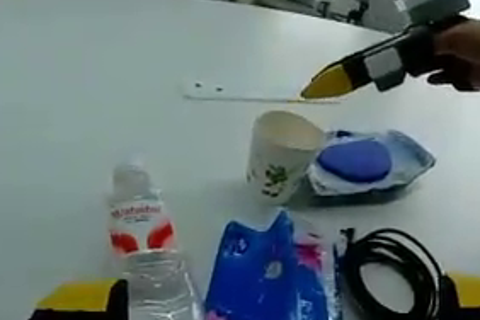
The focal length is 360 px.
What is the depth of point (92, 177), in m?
0.319
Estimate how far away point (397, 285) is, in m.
0.317
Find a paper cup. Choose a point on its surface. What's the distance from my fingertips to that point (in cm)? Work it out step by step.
Where the fingertips would meet: at (276, 263), depth ≈ 12.4 cm
Paper cup: at (278, 126), depth ≈ 37.6 cm
Forward = object depth − fingertip depth = 37.6 − 12.4 = 25.2 cm
Right of the fingertips ≈ -0.3 cm
Down from the fingertips ≈ -4.8 cm
Total distance = √(forward² + right² + down²) = √(25.2² + (-0.3)² + (-4.8)²) = 25.7 cm
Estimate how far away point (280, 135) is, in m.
0.377
